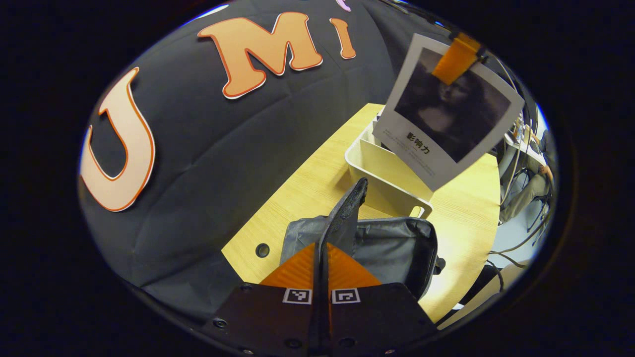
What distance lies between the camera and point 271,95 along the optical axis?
365 millimetres

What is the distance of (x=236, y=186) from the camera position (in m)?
0.435

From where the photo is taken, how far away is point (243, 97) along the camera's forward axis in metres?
0.306

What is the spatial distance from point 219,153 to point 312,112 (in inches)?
14.79

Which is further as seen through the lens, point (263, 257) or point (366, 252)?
point (263, 257)

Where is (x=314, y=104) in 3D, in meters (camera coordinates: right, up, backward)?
(-0.007, 0.328, -0.529)

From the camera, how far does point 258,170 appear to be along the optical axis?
479 millimetres

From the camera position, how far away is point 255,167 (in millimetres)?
461

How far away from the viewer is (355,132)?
70.9cm

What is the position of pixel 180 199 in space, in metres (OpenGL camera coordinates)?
(-0.341, -0.050, -0.288)

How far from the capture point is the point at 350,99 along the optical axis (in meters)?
0.699

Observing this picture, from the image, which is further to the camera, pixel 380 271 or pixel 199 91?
pixel 380 271

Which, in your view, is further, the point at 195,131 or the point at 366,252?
the point at 366,252

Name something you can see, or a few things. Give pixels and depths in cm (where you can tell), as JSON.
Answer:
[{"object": "pale wooden counter", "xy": [317, 188], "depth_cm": 57.1}, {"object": "cream bookshelf", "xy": [382, 184], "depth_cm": 32.9}, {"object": "grey schoolbag", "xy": [397, 247]}]

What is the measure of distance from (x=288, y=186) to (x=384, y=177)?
1.164 ft

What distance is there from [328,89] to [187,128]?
1.746 feet

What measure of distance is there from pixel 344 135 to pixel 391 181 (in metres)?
0.389

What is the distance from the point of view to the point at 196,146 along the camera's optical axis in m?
0.274
